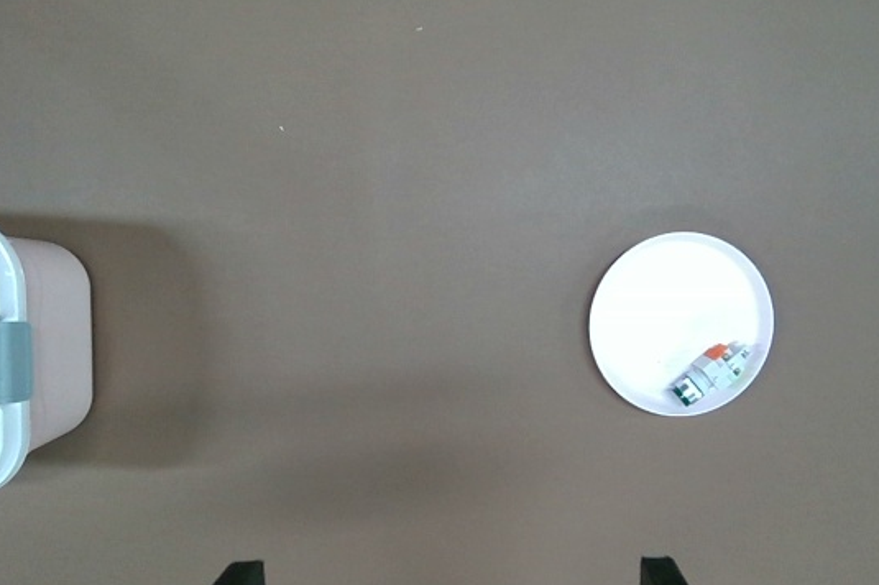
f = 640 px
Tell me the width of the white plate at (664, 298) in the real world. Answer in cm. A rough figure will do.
19 cm
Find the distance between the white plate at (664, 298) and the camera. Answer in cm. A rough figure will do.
64 cm
